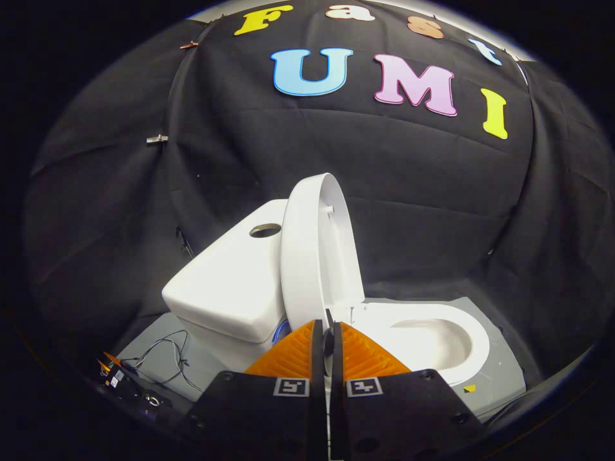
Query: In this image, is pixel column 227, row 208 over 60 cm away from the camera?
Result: yep
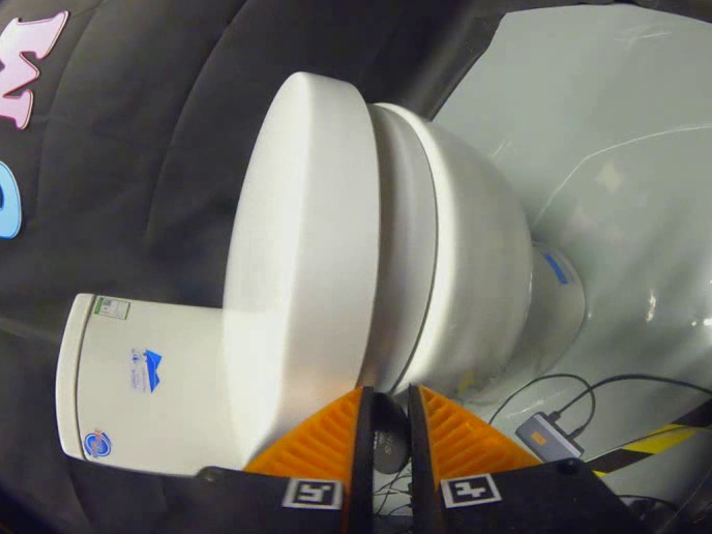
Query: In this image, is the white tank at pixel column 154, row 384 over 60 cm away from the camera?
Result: nope
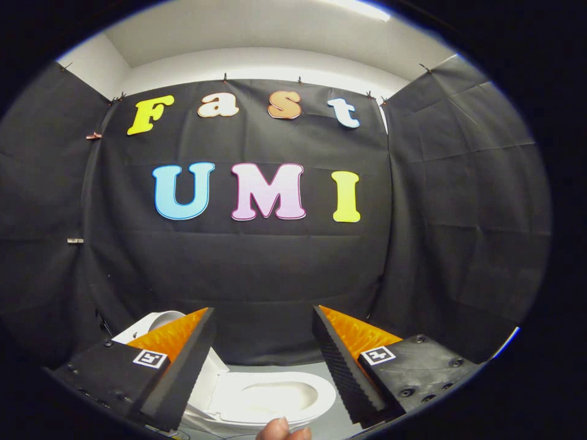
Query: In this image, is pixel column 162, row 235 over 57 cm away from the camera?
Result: yep
